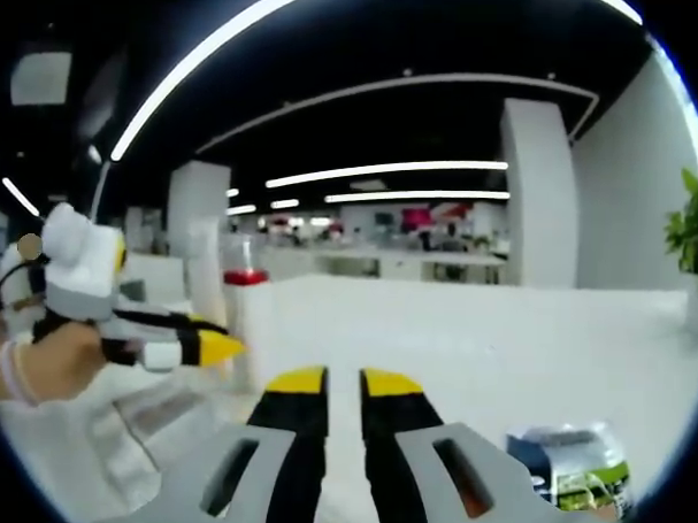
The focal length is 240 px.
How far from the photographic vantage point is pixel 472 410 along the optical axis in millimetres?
181

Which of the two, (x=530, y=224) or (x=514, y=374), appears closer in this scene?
(x=514, y=374)

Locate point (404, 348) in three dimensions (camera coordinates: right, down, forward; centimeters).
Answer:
(8.2, 13.0, 34.1)

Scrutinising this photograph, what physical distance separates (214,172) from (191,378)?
16.498ft

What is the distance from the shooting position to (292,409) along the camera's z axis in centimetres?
7.4

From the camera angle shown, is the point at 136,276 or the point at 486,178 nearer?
the point at 136,276

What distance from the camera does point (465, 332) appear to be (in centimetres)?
38.4

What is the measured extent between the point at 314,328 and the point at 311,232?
15.491 ft

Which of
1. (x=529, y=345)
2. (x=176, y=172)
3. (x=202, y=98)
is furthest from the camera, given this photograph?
(x=176, y=172)

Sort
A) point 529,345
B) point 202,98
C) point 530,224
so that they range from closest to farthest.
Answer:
point 529,345 → point 530,224 → point 202,98

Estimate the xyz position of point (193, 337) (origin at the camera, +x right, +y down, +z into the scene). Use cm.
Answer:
(-12.2, 6.0, 15.8)

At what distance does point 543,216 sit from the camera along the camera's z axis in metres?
1.890

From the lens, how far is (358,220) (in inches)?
199.68

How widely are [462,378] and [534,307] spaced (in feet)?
1.388

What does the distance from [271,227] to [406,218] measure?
9.226 ft

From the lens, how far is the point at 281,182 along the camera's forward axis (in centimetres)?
478.6

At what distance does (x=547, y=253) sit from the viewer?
6.201 ft

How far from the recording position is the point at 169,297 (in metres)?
1.577

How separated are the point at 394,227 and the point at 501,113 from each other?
309.6 centimetres

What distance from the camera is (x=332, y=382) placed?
0.831 ft

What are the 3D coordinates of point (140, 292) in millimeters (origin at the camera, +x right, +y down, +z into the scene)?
(-1562, 234, 1332)

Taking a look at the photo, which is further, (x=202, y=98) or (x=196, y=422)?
(x=202, y=98)

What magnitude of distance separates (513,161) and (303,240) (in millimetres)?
4124
